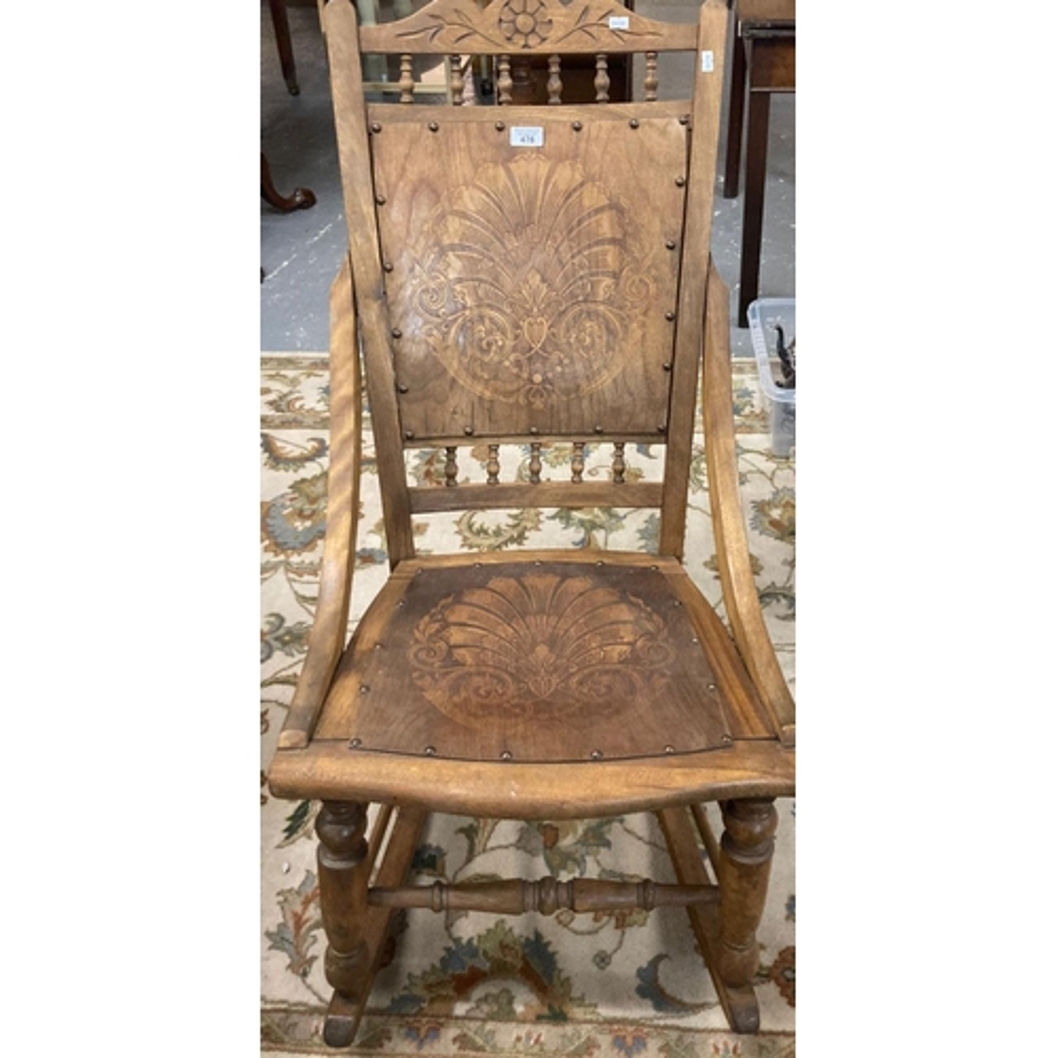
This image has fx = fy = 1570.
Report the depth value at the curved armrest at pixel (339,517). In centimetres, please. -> The depth is 150 cm.
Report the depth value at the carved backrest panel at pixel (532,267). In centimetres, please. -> The depth is 157 cm.
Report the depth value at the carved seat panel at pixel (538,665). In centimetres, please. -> The depth is 147 cm.
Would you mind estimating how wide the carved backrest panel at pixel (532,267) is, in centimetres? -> Just about 32 cm.
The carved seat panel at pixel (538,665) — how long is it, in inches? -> 15 in end to end.
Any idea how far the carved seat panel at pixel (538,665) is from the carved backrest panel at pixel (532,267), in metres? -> Looks like 0.40 m.
